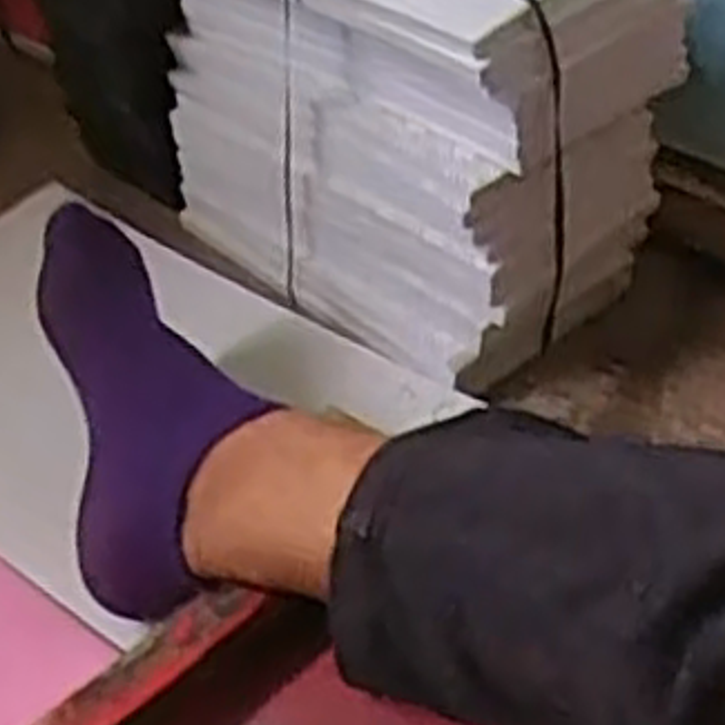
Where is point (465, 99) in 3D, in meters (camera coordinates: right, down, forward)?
(0.054, -0.139, 0.771)

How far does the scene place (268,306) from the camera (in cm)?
92.2

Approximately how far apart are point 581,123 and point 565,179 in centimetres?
3.5

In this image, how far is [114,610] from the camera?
29.98 inches

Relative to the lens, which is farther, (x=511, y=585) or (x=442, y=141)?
(x=442, y=141)

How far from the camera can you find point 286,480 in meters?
0.704

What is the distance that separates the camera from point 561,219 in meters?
0.844

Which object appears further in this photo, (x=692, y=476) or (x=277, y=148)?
(x=277, y=148)

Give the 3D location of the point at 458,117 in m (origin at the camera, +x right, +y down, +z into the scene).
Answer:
(0.052, -0.133, 0.792)

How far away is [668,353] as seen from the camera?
89.2 centimetres

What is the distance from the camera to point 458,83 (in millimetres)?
759

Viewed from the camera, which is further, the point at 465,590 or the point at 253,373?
the point at 253,373

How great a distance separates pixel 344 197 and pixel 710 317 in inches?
9.21

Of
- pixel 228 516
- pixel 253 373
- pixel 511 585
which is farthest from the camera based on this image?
pixel 253 373

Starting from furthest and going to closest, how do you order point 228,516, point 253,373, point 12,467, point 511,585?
point 253,373 → point 12,467 → point 228,516 → point 511,585

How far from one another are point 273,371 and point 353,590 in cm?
26.1

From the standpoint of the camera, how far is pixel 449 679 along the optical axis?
0.649m

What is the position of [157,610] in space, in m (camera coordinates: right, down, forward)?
(-0.103, 0.124, 0.752)

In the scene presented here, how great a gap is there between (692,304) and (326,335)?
0.224 meters

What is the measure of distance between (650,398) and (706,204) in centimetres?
12.9

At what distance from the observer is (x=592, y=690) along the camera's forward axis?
0.589m

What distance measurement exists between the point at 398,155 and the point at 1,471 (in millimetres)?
280

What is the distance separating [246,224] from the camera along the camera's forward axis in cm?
96.3
